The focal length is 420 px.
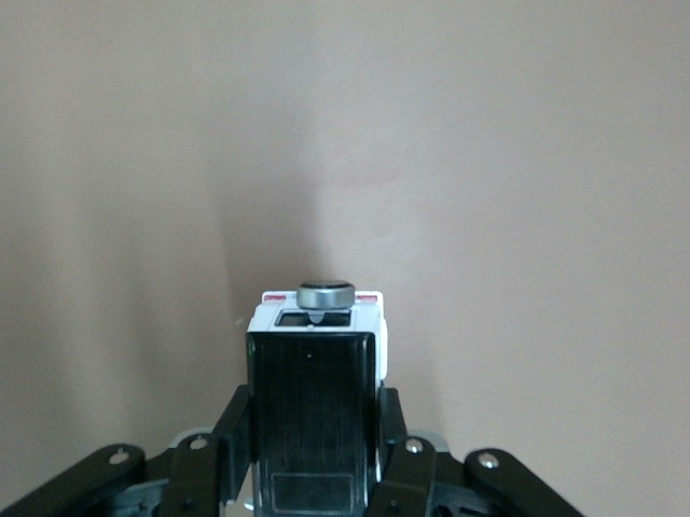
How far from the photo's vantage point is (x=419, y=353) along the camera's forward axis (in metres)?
0.26

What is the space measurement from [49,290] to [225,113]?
143 mm

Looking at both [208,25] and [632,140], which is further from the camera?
[632,140]

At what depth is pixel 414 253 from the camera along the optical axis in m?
0.25

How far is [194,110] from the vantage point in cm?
23.6

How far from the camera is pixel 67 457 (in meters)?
0.24

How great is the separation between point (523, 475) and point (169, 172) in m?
0.22

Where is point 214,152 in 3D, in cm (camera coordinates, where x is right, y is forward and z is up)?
(-7.7, 23.8, 6.2)

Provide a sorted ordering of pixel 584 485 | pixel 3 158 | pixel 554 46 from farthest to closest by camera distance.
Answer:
1. pixel 584 485
2. pixel 554 46
3. pixel 3 158

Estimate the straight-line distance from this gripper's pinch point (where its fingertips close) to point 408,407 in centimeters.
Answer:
11.3

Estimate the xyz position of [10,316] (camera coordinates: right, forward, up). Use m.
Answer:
(-0.192, 0.235, -0.032)

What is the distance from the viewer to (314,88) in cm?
24.1

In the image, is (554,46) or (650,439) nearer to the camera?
(554,46)

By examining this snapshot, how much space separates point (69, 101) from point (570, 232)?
1.001ft

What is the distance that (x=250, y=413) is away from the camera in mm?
143

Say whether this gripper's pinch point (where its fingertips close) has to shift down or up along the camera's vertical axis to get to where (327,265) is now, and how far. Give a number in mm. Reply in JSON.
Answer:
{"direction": "up", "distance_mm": 57}

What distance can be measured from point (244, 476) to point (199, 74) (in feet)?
0.68

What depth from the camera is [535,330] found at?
0.26 meters

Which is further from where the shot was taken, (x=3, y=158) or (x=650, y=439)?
(x=650, y=439)

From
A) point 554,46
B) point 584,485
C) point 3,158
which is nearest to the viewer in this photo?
point 3,158

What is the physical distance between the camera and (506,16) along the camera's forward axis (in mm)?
247

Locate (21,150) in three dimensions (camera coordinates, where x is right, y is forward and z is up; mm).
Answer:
(-181, 229, 61)

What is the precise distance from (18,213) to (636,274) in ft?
1.23

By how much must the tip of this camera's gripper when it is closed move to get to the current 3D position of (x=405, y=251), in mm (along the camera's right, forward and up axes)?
(46, 89, 65)

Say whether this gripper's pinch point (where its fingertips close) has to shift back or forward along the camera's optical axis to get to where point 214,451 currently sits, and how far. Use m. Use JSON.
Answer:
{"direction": "back", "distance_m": 0.051}

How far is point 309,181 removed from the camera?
0.24 meters

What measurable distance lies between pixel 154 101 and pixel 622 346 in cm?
32.5
